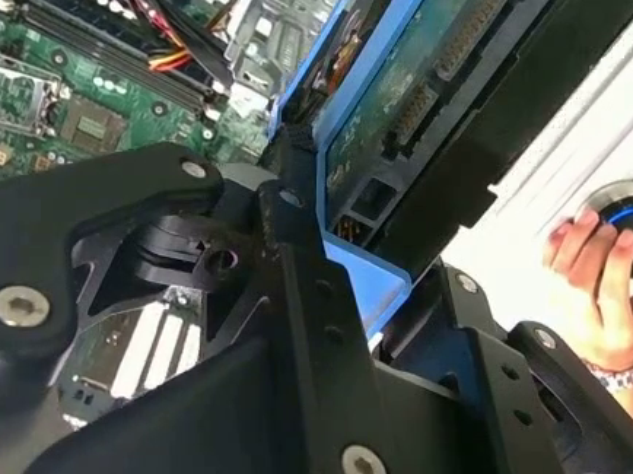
the disk @ <457, 31> z-depth:
0.112 m.
line length the spot at <280, 339> to the disk @ <457, 31>:
0.071 m.
measured depth of the spot at <280, 339>:
0.080 m.
deeper of the spot at <89, 384> and the spot at <546, 397>:
The spot at <89, 384>.
the spot at <324, 406> depth value:
0.068 m.
camera proximity the spot at <521, 280> vs the spot at <503, 32>:
The spot at <503, 32>.
